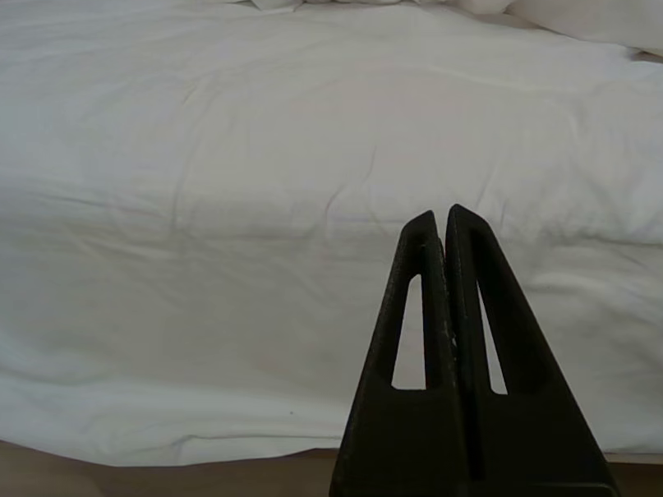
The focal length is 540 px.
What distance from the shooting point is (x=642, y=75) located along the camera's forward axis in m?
0.453

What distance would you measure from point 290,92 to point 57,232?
0.670 ft

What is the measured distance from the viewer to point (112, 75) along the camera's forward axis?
1.530ft

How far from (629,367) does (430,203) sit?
8.45 inches

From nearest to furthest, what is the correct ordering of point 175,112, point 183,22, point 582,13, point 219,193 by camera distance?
1. point 219,193
2. point 175,112
3. point 582,13
4. point 183,22

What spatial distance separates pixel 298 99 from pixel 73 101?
174 millimetres

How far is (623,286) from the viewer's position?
367mm

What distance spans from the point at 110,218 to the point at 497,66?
13.79 inches

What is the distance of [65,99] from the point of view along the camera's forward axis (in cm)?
44.1

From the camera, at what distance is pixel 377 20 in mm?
593

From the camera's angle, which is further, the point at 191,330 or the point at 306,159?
the point at 191,330

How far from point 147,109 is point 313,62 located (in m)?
0.149

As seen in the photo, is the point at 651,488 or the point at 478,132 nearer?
the point at 478,132

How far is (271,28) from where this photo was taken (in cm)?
56.9

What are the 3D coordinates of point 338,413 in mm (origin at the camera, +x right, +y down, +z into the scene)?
(7, 147, 478)

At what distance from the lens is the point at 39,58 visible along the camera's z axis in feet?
1.626

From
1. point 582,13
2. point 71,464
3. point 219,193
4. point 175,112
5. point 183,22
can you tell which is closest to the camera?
point 219,193

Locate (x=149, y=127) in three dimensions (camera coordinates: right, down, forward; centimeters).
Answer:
(-13.4, -9.0, 41.7)

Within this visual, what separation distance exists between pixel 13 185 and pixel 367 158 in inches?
10.10

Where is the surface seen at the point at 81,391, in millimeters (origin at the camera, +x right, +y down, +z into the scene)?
(-229, 132, 522)

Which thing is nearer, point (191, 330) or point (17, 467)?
point (191, 330)

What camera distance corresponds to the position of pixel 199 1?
25.45 inches

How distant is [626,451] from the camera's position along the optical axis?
44.0cm
